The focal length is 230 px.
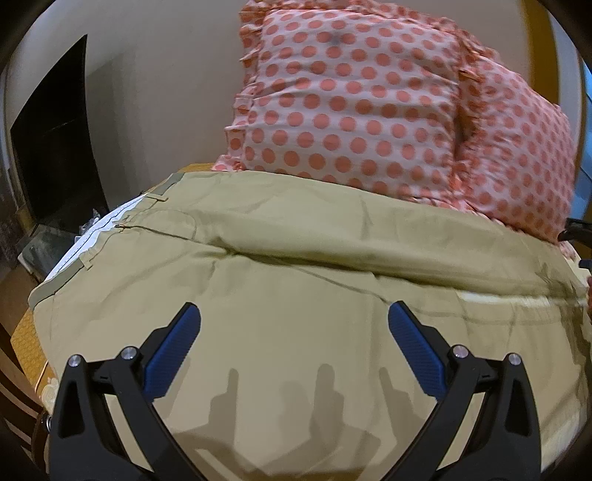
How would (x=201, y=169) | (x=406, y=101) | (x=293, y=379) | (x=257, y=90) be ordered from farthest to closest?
(x=201, y=169) > (x=257, y=90) > (x=406, y=101) > (x=293, y=379)

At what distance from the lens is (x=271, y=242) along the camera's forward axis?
22.1 cm

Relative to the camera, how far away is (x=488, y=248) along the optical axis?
23.4cm

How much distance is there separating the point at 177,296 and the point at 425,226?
0.311 meters

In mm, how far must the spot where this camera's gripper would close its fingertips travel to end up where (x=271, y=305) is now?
64

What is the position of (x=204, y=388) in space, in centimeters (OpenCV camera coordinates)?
(-6.2, 10.0, 12.3)

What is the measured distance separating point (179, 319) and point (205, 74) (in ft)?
1.914

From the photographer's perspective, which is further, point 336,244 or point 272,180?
point 272,180

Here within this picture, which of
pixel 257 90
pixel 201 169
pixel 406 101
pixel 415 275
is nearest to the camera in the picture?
pixel 415 275

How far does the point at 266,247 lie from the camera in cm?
22.1

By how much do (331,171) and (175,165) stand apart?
0.470 metres

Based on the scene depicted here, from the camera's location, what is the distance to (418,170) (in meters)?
0.334

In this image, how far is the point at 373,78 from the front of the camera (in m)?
0.296

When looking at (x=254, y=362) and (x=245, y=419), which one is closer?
(x=245, y=419)

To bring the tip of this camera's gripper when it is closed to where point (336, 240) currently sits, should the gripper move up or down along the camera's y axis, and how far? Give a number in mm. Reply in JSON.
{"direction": "up", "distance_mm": 37}

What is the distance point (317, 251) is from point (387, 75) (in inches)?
13.21

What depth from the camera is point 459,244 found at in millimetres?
254

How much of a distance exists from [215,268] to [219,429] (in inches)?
5.83

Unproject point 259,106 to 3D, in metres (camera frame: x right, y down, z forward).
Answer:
(-0.064, -0.243, 0.350)

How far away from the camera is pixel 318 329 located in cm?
16.9

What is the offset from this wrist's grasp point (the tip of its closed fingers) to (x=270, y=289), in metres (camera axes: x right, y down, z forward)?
(-0.023, 0.008, 0.072)

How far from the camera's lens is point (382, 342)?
15.6cm

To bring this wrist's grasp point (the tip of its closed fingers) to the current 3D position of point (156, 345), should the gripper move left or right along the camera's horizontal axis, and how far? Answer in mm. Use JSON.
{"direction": "left", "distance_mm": 52}

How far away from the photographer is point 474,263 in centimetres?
21.7

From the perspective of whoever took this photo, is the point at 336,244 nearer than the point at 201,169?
Yes

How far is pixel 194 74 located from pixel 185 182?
1.051ft

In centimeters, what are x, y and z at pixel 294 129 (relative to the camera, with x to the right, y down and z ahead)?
(-0.2, -18.8, 34.6)
